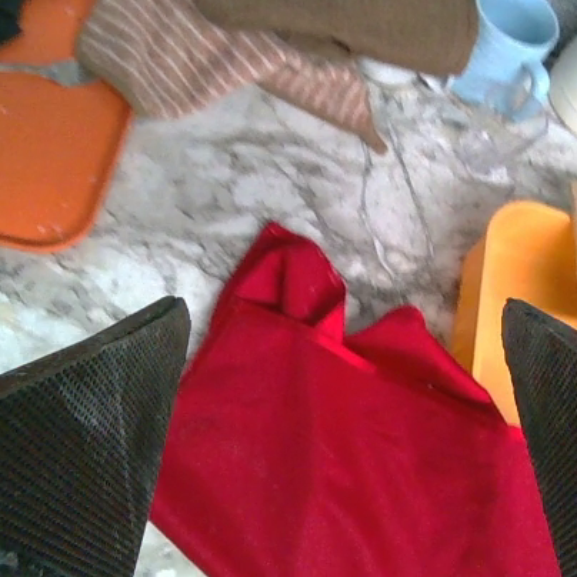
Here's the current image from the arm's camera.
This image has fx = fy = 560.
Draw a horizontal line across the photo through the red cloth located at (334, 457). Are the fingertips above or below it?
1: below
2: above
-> 2
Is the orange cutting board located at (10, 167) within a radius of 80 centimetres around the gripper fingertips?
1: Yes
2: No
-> 1
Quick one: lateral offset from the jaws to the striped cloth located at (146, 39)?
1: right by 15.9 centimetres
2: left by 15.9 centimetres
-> 2
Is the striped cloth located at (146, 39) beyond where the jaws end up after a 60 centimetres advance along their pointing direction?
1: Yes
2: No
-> 2
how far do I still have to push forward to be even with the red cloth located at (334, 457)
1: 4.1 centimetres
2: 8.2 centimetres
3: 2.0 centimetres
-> 1
